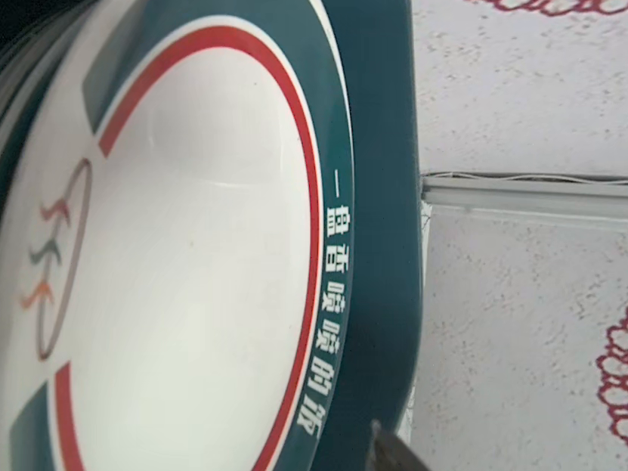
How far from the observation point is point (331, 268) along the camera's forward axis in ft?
0.779

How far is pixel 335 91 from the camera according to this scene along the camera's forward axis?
0.201m

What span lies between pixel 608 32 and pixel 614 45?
0.062ft

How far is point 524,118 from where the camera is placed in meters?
0.488

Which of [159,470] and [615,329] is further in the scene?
[615,329]

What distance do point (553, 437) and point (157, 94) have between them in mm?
667

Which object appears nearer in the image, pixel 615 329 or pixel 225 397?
pixel 225 397

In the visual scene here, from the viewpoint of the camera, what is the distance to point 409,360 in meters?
0.325

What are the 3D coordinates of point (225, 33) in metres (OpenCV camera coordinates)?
(-0.024, -0.051, 0.130)

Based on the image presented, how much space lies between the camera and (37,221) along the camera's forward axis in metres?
0.076

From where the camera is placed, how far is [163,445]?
0.146 metres

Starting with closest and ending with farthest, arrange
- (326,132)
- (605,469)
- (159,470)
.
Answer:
1. (159,470)
2. (326,132)
3. (605,469)

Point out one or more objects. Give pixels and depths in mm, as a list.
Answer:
- top plate (193,273): 148 mm

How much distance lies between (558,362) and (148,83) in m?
0.658

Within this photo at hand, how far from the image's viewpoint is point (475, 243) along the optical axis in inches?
28.13

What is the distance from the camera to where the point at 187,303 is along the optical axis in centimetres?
14.7

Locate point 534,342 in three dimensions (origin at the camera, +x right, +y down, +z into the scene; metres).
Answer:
(0.242, 0.110, 0.683)

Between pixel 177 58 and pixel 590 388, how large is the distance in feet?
2.161
